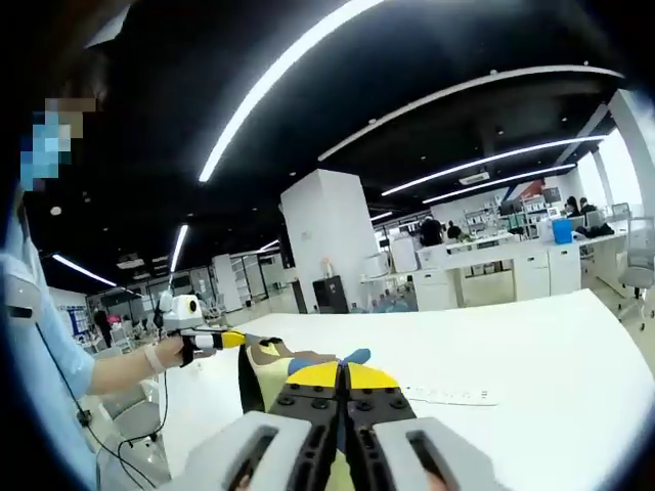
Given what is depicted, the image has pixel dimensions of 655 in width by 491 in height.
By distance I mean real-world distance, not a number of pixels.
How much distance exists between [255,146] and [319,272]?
193.7 cm

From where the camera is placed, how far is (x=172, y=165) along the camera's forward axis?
5.842 feet

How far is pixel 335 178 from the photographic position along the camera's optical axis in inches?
123.65

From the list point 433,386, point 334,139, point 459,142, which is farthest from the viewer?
point 459,142

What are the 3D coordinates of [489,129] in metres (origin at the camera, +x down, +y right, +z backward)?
(-2.174, 2.481, -2.391)

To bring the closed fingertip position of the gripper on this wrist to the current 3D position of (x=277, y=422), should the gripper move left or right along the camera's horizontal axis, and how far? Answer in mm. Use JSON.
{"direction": "left", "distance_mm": 29}

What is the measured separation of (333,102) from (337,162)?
1449 mm

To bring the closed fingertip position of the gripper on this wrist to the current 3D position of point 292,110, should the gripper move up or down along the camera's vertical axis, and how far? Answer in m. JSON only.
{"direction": "up", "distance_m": 1.589}

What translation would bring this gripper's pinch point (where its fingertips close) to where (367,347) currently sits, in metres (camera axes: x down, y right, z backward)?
(0.279, 0.102, -0.658)

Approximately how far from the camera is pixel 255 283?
508.5cm

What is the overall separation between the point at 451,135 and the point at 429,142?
41.6cm

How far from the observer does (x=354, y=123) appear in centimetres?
223.3

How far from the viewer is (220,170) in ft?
7.827

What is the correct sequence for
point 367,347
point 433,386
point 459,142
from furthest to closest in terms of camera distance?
point 459,142
point 367,347
point 433,386

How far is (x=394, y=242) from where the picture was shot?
2.454m

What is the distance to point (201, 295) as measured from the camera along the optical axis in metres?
4.987

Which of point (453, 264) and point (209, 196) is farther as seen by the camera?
point (209, 196)

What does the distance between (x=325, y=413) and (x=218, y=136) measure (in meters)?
2.486

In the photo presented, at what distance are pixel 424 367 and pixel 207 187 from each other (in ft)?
11.074

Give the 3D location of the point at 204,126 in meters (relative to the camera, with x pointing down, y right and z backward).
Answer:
(-1.304, -1.298, -1.469)

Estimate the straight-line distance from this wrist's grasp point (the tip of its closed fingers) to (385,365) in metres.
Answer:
0.568

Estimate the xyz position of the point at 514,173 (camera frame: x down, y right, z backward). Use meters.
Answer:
(-2.574, 5.122, -4.341)

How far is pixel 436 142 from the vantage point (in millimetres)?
2924

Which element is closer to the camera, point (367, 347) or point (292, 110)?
point (367, 347)

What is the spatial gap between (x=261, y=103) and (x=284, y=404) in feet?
7.319

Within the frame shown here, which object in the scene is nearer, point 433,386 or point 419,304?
point 433,386

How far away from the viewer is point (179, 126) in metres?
1.304
